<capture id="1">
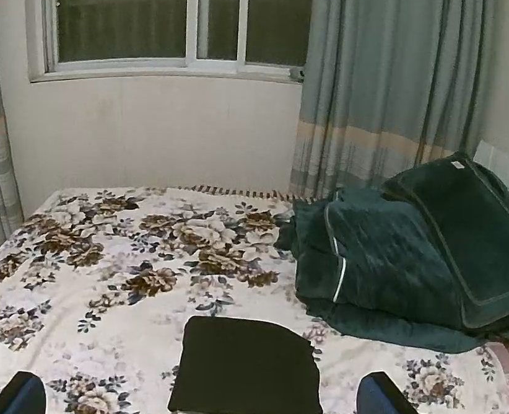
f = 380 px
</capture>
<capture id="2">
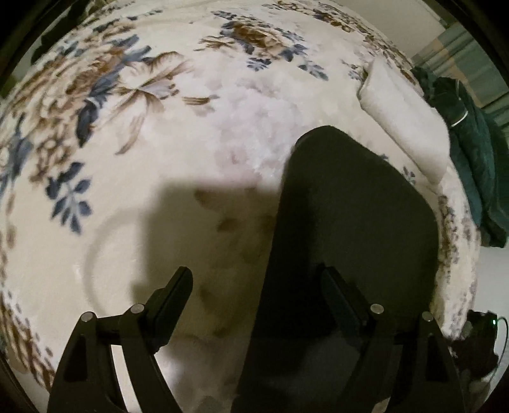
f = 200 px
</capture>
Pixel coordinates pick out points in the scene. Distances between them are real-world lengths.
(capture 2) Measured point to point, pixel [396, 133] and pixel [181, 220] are 0.3 m apart.
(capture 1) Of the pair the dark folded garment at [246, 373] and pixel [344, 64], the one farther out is pixel [344, 64].
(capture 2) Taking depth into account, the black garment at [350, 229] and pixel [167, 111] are 0.2 m apart.
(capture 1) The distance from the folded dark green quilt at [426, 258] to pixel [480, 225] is 0.2 m.
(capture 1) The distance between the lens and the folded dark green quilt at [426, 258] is 1.0 m.
